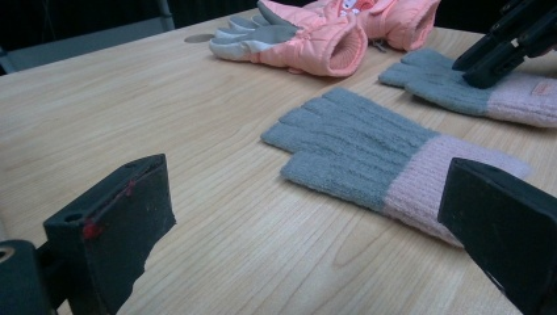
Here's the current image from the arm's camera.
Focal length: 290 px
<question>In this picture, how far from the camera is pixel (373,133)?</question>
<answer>approx. 200 mm</answer>
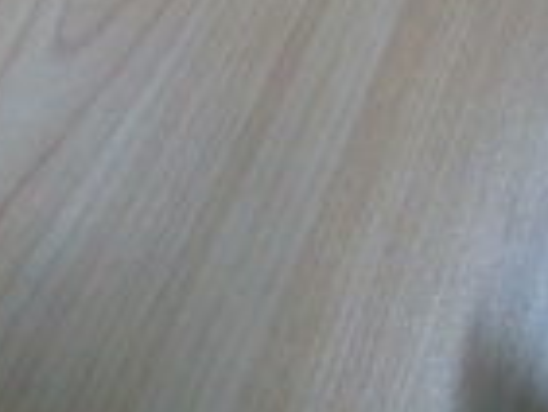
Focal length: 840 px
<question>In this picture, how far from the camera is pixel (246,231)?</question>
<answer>approx. 118 mm</answer>
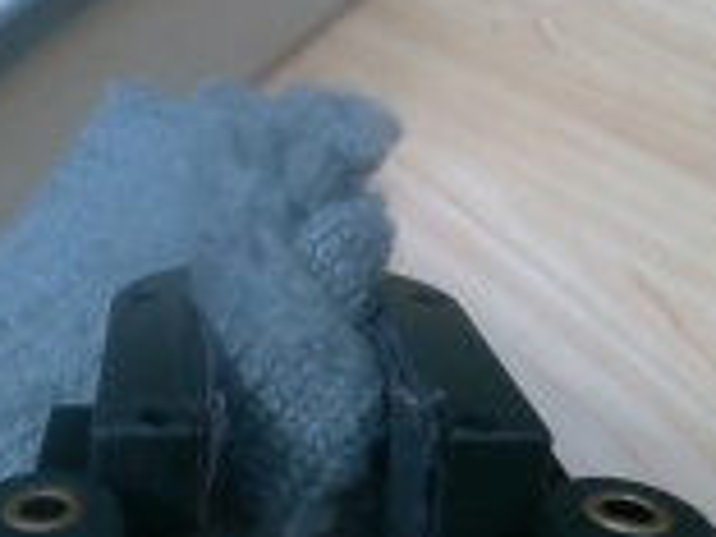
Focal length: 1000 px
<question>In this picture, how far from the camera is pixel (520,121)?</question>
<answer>approx. 307 mm</answer>
